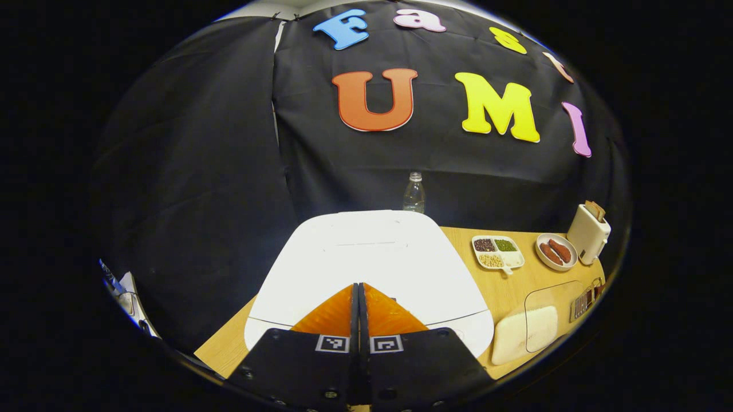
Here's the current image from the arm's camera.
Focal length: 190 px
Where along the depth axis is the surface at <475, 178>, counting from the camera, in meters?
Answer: The depth is 0.539 meters.
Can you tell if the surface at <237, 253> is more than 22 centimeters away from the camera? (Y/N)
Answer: Y.
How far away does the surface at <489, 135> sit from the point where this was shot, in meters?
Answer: 0.466 meters or so.
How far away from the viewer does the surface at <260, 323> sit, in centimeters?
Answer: Roughly 11.0 centimeters.
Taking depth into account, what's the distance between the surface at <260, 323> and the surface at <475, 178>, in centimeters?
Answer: I get 67.6 centimeters.
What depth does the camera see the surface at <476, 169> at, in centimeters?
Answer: Estimated at 52.7 centimeters.
